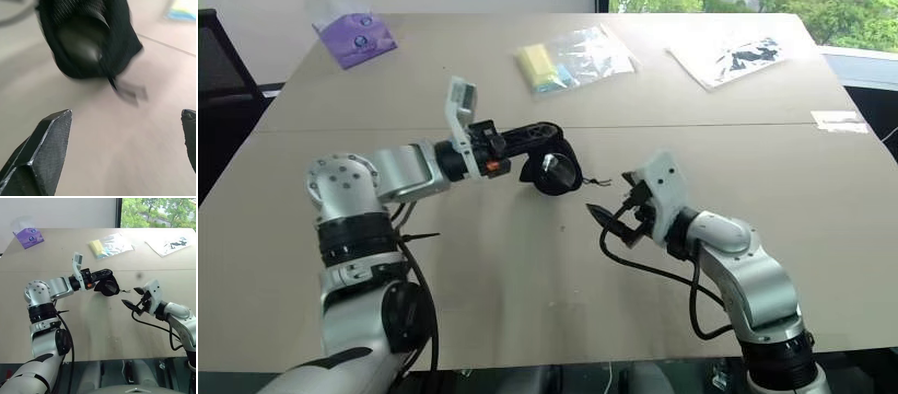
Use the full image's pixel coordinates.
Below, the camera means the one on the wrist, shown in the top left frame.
Of the spot at (143, 173) and the spot at (37, 167), the more distant from the viewpoint is the spot at (143, 173).
A straight line from the spot at (53, 182) to the spot at (37, 167) would be 1.7 cm long.
Measured from the camera, the spot at (143, 144) sits behind the spot at (53, 182) by 7.5 cm.
Of the spot at (53, 167) and the spot at (114, 29), the one in front from the camera's view is the spot at (53, 167).
The vector from the spot at (60, 162) to the spot at (53, 167) has a length of 0.8 cm.
The spot at (60, 162) lies at roughly 8.1 cm from the camera.
